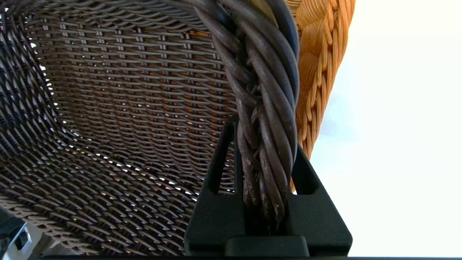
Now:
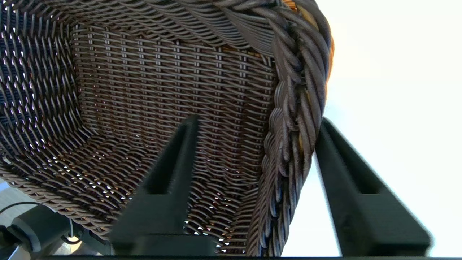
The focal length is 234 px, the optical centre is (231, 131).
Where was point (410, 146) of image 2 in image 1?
[416, 101]
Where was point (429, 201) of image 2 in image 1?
[431, 154]
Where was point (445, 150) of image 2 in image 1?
[449, 103]
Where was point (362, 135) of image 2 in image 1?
[369, 92]
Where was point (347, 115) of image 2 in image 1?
[355, 73]
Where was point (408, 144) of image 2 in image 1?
[413, 99]
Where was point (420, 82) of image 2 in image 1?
[428, 36]
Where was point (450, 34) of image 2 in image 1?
out of view
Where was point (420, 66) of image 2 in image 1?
[430, 18]
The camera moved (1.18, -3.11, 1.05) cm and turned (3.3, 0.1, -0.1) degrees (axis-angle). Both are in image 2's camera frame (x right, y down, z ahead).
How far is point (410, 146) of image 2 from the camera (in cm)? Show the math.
In image 1: (416, 101)
Lens distortion: small
Without the rotation = (416, 101) rotated by (-3.3, -0.1, 0.1) degrees = (414, 115)
Parallax in y = 115 - 146 = -31 px
Pixels from centre = 115 - 131 = -16 px
Depth = (focal length * move down - pixels from centre * move ahead) / parallax = (234 * (-3.11) - (-16) * 1.05) / (-31) = (-727.74 - (-16.8)) / (-31) = -710.94 / (-31) = 22.9 cm
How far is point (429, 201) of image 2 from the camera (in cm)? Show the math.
In image 1: (431, 154)
Lens distortion: small
Without the rotation = (431, 154) rotated by (-3.3, -0.1, 0.1) degrees = (432, 168)
Parallax in y = 168 - 201 = -33 px
Pixels from centre = 168 - 131 = 37 px
Depth = (focal length * move down - pixels from centre * move ahead) / parallax = (234 * (-3.11) - 37 * 1.05) / (-33) = (-727.74 - 38.85) / (-33) = -766.59 / (-33) = 23.2 cm
